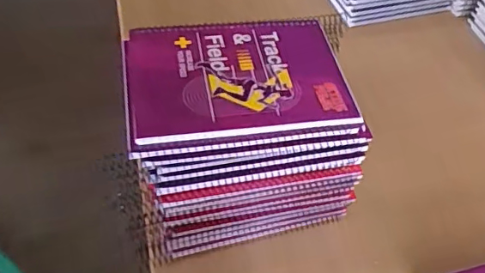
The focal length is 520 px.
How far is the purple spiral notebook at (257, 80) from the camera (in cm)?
49.9
